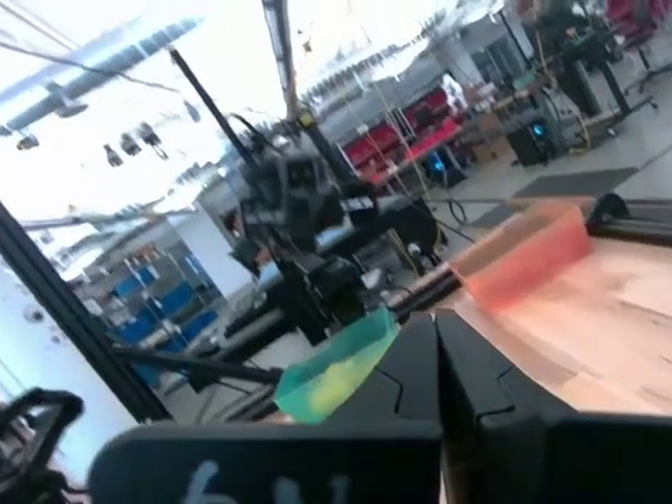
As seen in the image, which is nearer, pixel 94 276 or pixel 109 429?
pixel 109 429

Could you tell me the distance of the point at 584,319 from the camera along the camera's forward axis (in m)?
0.47

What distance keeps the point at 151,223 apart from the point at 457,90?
3.22 meters

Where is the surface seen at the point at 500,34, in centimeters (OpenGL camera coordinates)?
(163.9, 217.1, -439.5)

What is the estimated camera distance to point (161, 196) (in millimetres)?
4445

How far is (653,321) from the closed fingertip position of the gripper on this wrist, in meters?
0.40

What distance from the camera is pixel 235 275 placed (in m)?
4.53

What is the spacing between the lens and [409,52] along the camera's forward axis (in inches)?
174.96

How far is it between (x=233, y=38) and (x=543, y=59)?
115.80 inches

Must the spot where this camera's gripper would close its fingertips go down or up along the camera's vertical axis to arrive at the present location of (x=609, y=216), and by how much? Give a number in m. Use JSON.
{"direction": "up", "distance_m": 0.071}

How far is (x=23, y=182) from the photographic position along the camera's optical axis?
407.0cm

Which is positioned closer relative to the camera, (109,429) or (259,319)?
(259,319)

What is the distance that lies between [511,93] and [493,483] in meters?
5.01

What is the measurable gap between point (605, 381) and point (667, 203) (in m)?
2.86

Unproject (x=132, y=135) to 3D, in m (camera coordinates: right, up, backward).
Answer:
(-1.847, 1.069, -4.356)

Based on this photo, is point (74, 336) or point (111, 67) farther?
point (111, 67)

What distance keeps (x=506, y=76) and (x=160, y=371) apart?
4606 mm

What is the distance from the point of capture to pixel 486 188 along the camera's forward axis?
432.7 centimetres

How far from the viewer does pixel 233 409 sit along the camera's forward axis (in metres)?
0.86

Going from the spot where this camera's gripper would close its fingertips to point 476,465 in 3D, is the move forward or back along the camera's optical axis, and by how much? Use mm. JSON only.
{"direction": "back", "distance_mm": 42}

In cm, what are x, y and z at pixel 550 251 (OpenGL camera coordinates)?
(30.2, 0.1, -61.4)

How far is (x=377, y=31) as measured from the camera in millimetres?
4410

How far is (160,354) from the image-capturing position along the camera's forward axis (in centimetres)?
76.8

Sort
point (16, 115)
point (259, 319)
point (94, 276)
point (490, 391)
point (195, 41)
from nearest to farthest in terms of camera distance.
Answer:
point (490, 391) < point (259, 319) < point (16, 115) < point (195, 41) < point (94, 276)

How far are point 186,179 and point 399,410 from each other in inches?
184.08

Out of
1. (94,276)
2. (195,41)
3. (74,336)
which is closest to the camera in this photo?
(74,336)

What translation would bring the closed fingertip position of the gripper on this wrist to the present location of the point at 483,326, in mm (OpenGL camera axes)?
(178, -81, -489)
